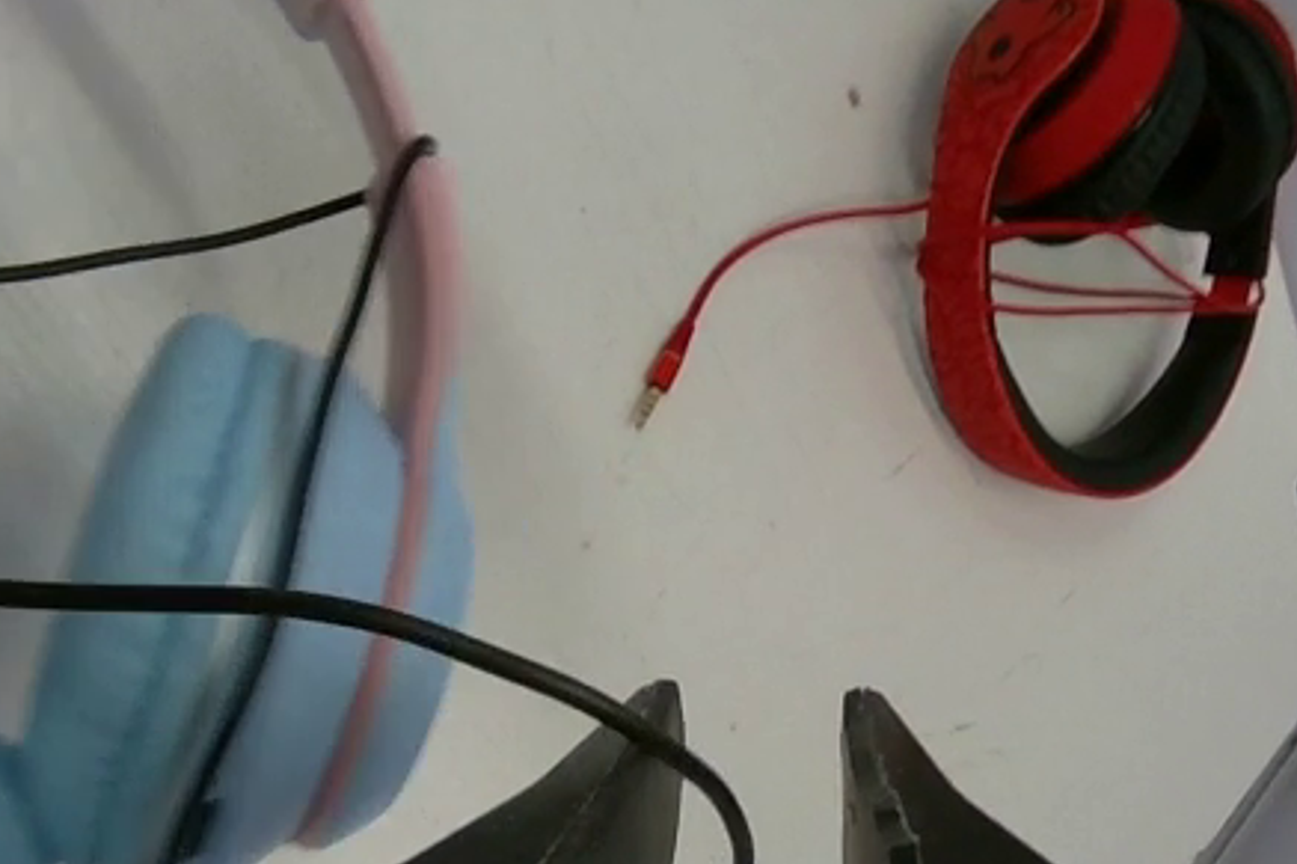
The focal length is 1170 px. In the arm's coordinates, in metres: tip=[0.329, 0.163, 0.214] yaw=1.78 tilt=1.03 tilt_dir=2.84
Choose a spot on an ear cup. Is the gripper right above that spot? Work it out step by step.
Ear cup: at (1245, 138)
Spot straight below the gripper: (312, 621)
Gap right in the picture ≈ 0.295 m
Gap up in the picture ≈ 0.165 m
Picture right, in the arm's axes = (cos(yaw), sin(yaw)) = (cos(1.78), sin(1.78)) = (-0.208, 0.978)
Picture up, in the arm's axes = (-sin(yaw), cos(yaw)) = (-0.978, -0.208)
Move = gap right * picture right + gap up * picture up = 0.295 * (-0.208, 0.978) + 0.165 * (-0.978, -0.208) = (-0.223, 0.254) m
New position = tip + move = (0.329, 0.163) + (-0.223, 0.254) = (0.106, 0.417) m
Distance to move = sqrt((-0.223)^2 + 0.254^2) = 0.338 m
Lined up (within 0.02 m)? 0.338 >= 0.02, so no
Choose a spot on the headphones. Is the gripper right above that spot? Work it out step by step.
Headphones: at (1114, 105)
Spot straight below the gripper: (312, 621)
Gap right in the picture ≈ 0.218 m
Gap up in the picture ≈ 0.159 m
Picture right, in the arm's axes = (cos(yaw), sin(yaw)) = (cos(1.78), sin(1.78)) = (-0.208, 0.978)
Picture up, in the arm's axes = (-sin(yaw), cos(yaw)) = (-0.978, -0.208)
Move = gap right * picture right + gap up * picture up = 0.218 * (-0.208, 0.978) + 0.159 * (-0.978, -0.208) = (-0.201, 0.180) m
New position = tip + move = (0.329, 0.163) + (-0.201, 0.180) = (0.128, 0.343) m
Distance to move = sqrt((-0.201)^2 + 0.180^2) = 0.270 m
Lined up (within 0.02 m)? 0.270 >= 0.02, so no
